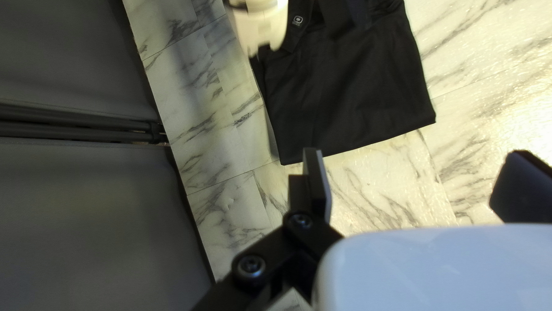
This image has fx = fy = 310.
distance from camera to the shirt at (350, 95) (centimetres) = 52.8
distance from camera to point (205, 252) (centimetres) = 64.6
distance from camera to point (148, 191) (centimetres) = 58.4
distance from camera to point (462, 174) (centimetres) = 49.9
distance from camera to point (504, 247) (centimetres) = 7.2
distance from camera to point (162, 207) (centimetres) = 60.1
